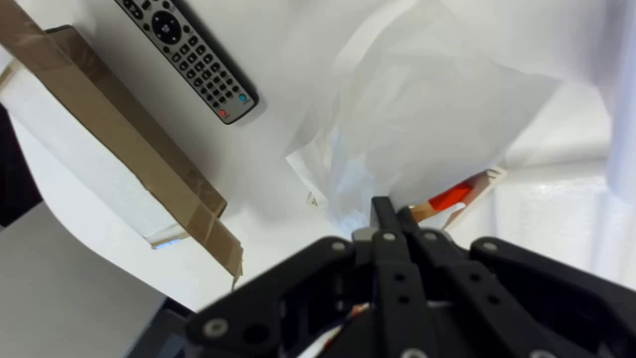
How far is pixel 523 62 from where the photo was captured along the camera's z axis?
0.989 ft

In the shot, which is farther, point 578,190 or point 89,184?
point 89,184

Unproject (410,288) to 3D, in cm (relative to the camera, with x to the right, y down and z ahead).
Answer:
(2.3, 2.8, 9.3)

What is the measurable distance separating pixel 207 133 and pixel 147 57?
98 millimetres

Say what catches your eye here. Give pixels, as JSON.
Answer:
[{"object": "napkin", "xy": [442, 105]}]

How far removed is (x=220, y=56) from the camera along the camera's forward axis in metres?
0.347

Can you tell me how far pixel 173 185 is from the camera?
295 mm

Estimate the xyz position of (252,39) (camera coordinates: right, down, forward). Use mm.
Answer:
(-64, -132, 342)

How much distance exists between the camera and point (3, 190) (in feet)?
6.057

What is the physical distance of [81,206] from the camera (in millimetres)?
557

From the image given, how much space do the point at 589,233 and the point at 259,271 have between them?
0.416 metres

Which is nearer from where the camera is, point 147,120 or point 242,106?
point 242,106

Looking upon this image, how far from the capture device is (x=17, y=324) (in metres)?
1.370

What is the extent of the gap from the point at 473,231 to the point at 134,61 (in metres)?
0.415

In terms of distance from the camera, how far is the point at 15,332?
1354mm

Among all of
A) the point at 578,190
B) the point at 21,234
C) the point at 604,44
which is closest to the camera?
the point at 604,44

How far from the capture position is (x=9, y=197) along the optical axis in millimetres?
1863

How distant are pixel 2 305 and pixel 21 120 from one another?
138.2 centimetres
